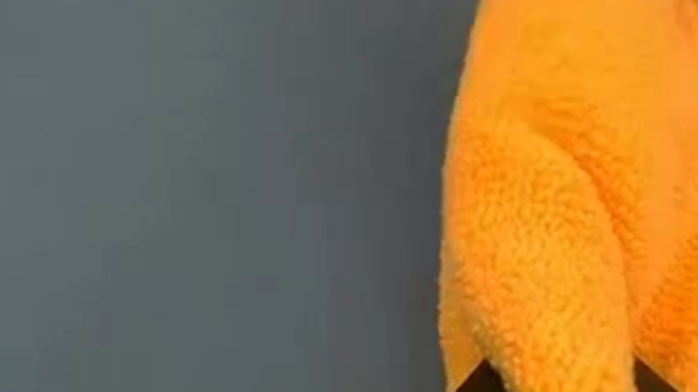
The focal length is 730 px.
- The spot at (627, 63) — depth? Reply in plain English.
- The camera is separated from the spot at (627, 63) by 0.109 m.
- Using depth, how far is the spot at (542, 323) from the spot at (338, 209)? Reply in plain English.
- Taking depth into account, the spot at (542, 323) and the spot at (338, 209) are 0.077 m apart.
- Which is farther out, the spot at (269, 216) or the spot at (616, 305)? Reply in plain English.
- Between the spot at (269, 216) and the spot at (616, 305), the object deeper in the scene is the spot at (269, 216).
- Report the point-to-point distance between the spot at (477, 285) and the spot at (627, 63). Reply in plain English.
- The direct distance between the spot at (477, 285) and the spot at (627, 63) works out to 0.046 m.
